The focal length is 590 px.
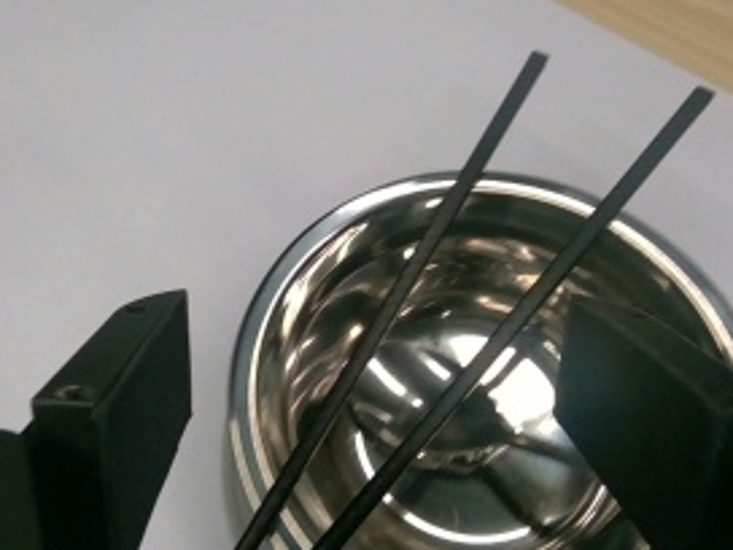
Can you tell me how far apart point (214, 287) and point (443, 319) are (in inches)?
3.51

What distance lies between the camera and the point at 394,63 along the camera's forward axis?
0.946 feet

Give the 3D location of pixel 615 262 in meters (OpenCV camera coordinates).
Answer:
(0.075, -0.004, 0.184)

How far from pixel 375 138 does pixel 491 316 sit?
10.5 centimetres

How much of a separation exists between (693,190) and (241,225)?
187 millimetres

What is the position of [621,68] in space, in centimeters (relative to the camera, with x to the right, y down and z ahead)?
(11.9, -9.7, 28.8)

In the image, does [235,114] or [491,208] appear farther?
[235,114]

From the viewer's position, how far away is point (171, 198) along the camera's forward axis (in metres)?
0.246

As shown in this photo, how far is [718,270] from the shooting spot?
23.3 centimetres

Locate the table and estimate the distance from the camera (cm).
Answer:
[691,36], 33.4 cm

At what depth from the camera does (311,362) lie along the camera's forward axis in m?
0.181

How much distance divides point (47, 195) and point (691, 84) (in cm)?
29.5

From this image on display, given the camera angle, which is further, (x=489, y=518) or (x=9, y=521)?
(x=489, y=518)

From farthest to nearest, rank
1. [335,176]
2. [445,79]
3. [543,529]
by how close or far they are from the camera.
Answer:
[445,79]
[335,176]
[543,529]

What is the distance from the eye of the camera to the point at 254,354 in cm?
15.8

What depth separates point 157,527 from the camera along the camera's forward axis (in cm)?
18.1

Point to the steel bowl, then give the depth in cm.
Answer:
[610, 246], 18.4 cm

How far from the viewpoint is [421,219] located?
0.191m

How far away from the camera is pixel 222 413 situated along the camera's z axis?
0.654 ft
